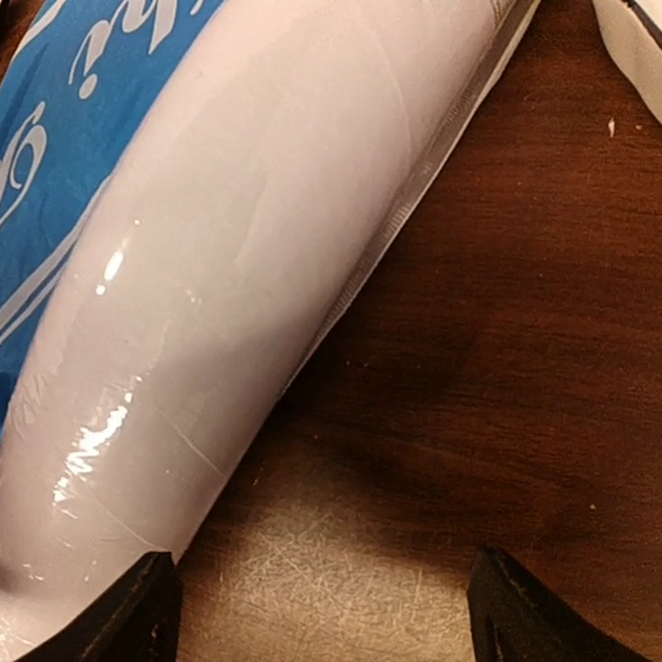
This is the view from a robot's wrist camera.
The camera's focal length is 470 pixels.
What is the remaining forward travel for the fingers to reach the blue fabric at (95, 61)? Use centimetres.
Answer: Something like 13.0 centimetres.
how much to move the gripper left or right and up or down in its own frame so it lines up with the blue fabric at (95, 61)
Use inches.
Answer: Move the gripper 3.8 inches left and 5.0 inches up.
